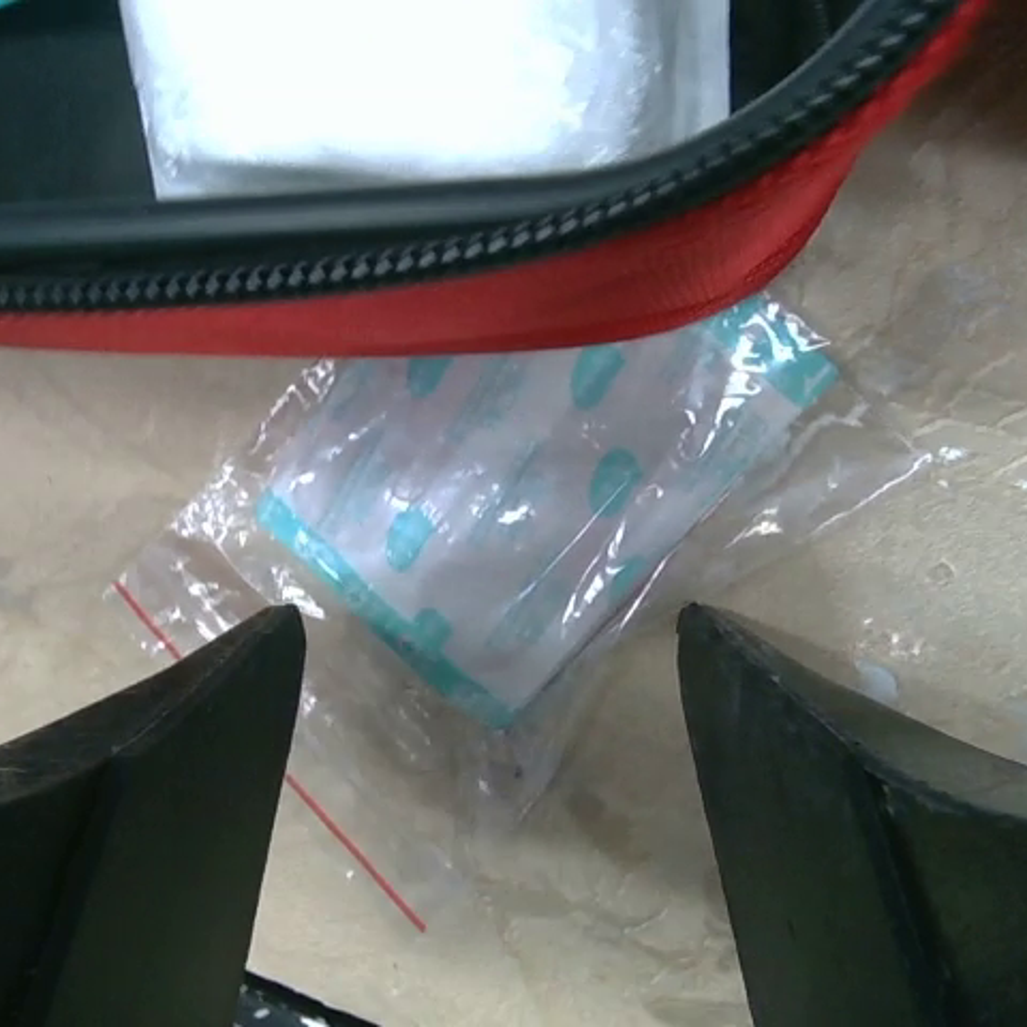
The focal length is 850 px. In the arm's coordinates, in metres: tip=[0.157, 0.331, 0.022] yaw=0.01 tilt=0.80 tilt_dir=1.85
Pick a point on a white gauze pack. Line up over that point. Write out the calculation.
White gauze pack: pixel (482, 503)
Spot straight below the gripper: (503, 615)
Offset right in the picture ≈ -0.004 m
Offset up in the picture ≈ 0.021 m
Picture right, in the arm's axes = (cos(yaw), sin(yaw)) = (cos(0.01), sin(0.01)) = (1.000, 0.010)
Picture up, in the arm's axes = (-sin(yaw), cos(yaw)) = (-0.010, 1.000)
Move = offset right × picture right + offset up × picture up = -0.004 × (1.000, 0.010) + 0.021 × (-0.010, 1.000) = (-0.004, 0.021) m
Target = tip + move = (0.157, 0.331) + (-0.004, 0.021) = (0.153, 0.352) m
Length of the move = √((-0.004)² + 0.021²) = 0.021 m
Lined up to begin with (within 0.02 m)? 0.021 ≥ 0.02, so no
